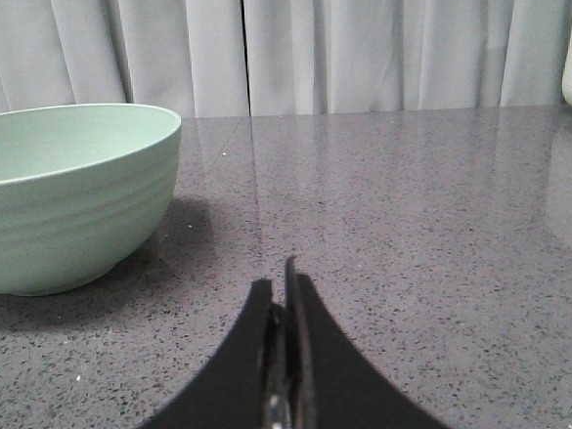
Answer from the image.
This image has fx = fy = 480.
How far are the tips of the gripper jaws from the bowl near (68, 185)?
~171 millimeters.
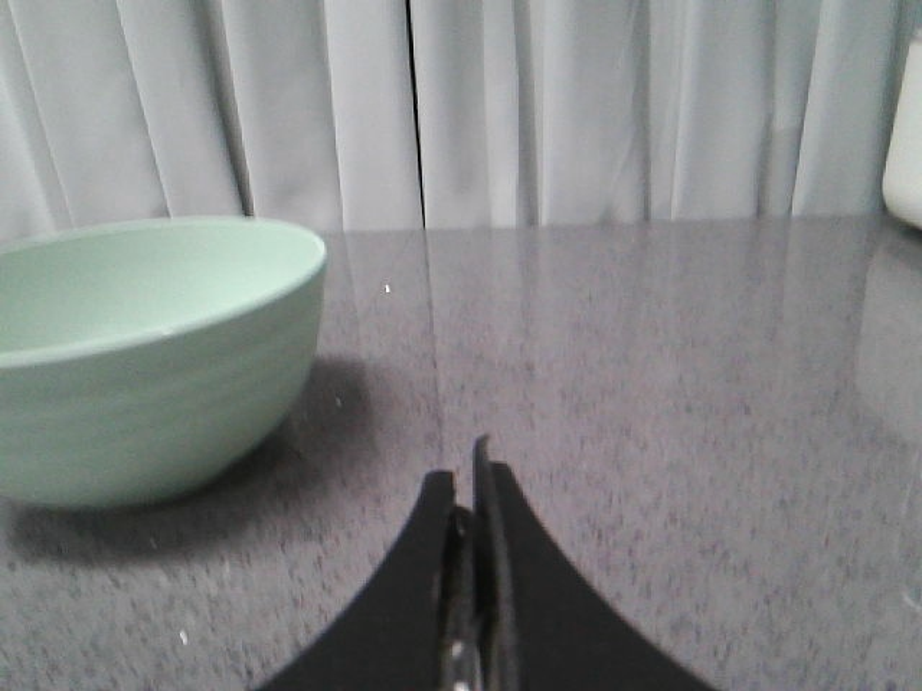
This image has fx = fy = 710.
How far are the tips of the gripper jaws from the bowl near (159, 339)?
~171 millimeters.
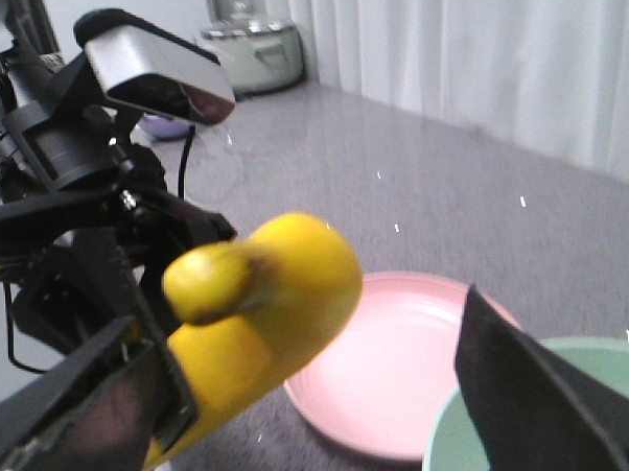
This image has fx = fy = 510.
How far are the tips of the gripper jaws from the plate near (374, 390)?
~315 millimeters.
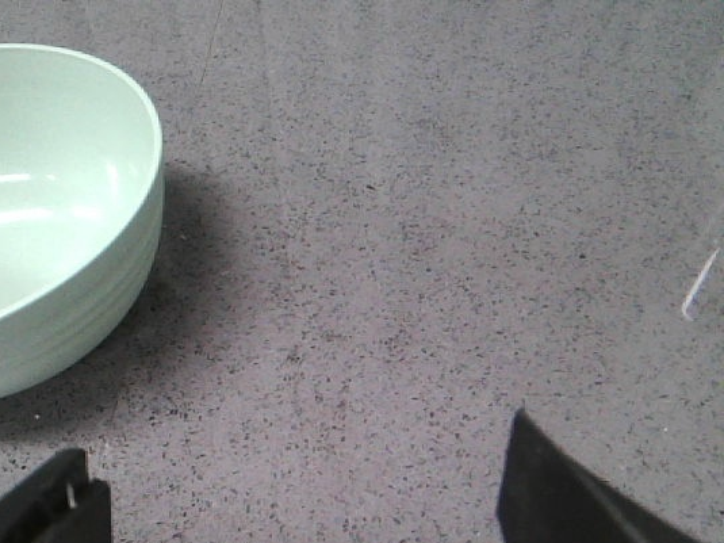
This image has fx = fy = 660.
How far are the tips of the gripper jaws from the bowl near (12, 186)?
~323 millimeters.
